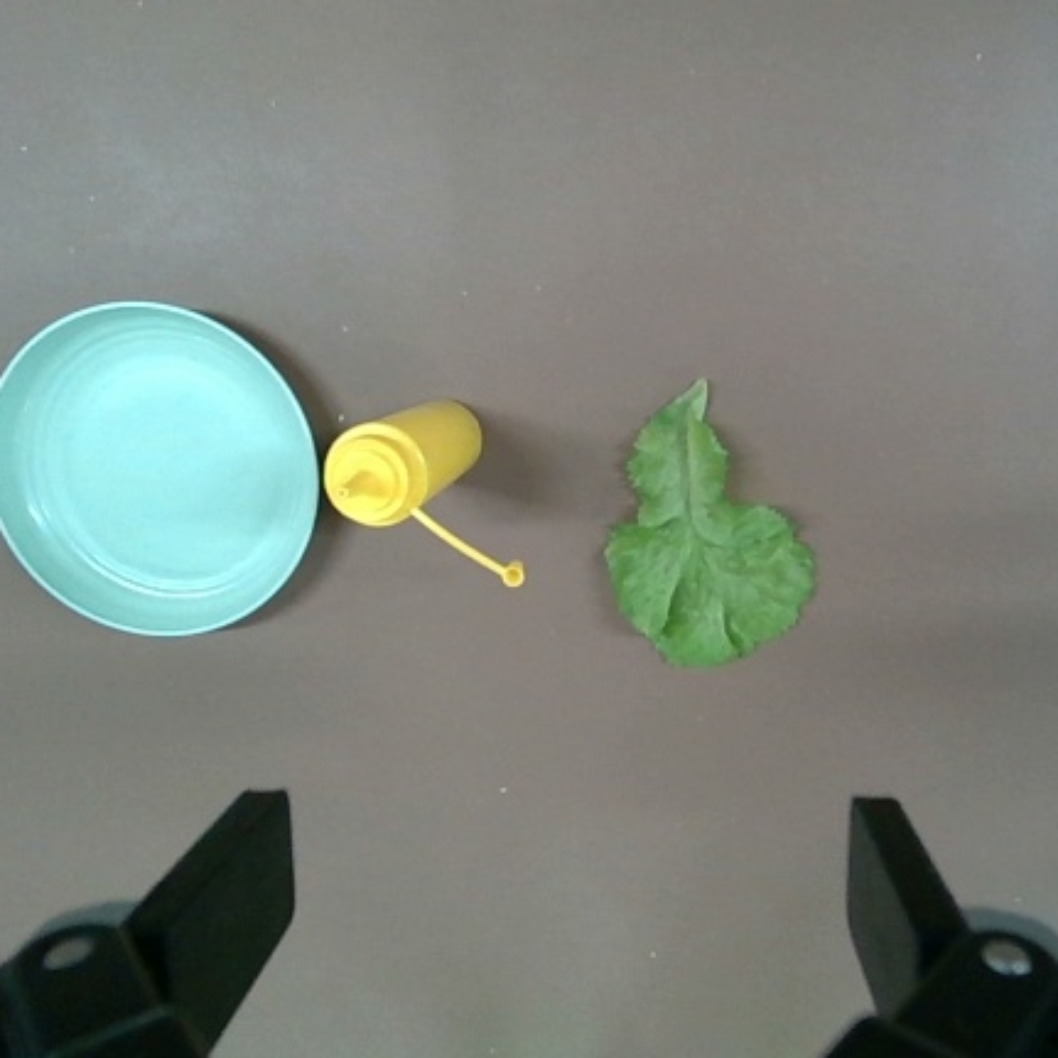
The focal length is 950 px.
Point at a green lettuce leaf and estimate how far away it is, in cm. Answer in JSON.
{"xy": [715, 573], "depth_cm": 56.5}
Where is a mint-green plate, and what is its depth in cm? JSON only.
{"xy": [148, 445], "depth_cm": 56.5}
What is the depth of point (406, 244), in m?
0.546
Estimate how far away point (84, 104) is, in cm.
53.8
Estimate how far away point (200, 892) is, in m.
0.119
